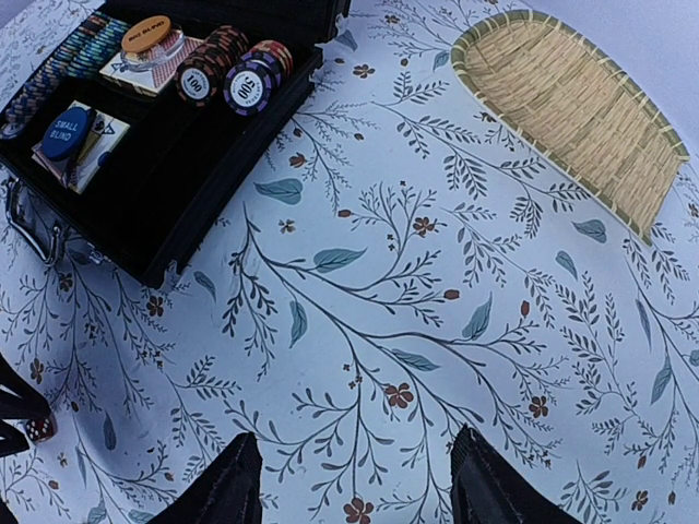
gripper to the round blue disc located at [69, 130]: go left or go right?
I'm going with left.
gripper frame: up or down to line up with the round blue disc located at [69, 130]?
You'd move up.
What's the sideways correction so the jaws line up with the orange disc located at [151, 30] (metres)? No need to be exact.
0.18 m to the left, more or less.
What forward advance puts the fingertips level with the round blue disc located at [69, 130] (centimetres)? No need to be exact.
Around 18 cm to go.
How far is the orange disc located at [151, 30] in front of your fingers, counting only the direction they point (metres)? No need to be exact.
Looks like 0.25 m.
